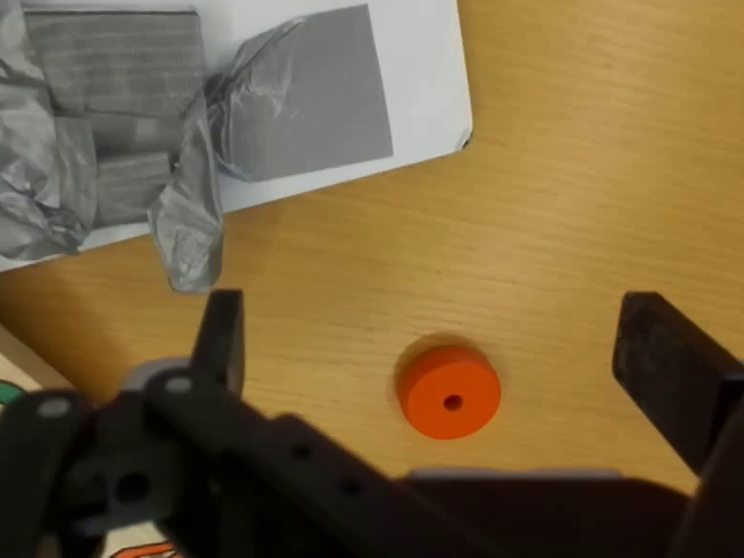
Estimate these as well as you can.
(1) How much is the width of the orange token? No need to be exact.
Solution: Maybe 4 cm.
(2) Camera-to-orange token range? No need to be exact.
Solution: 25 cm from the camera.
